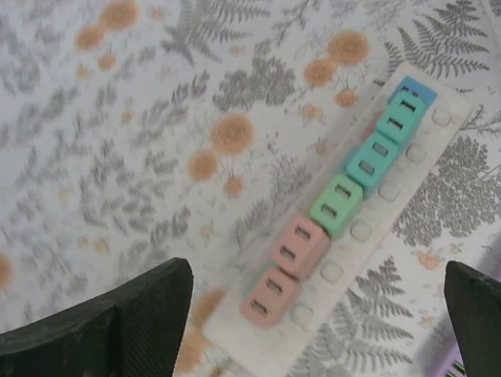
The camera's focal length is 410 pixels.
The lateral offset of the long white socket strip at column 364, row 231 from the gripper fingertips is forty millimetres to the right.
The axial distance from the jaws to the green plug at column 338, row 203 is one hundred twenty millimetres.
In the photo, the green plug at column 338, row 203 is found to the right of the gripper.
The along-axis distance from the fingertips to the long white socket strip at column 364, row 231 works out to one hundred twenty-nine millimetres.
